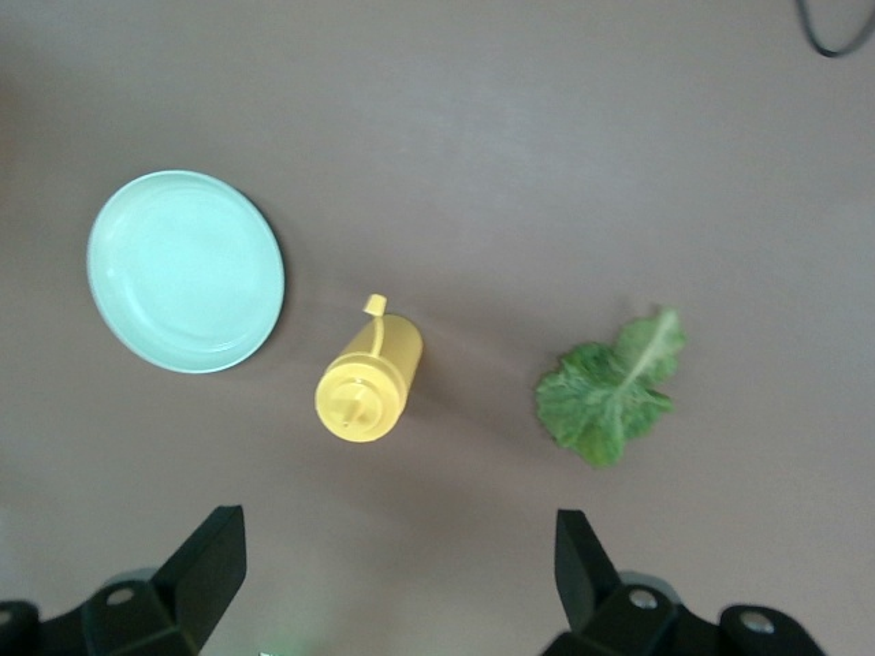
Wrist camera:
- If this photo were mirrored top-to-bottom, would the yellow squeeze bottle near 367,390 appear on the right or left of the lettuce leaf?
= left
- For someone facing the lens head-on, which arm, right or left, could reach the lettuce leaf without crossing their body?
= left
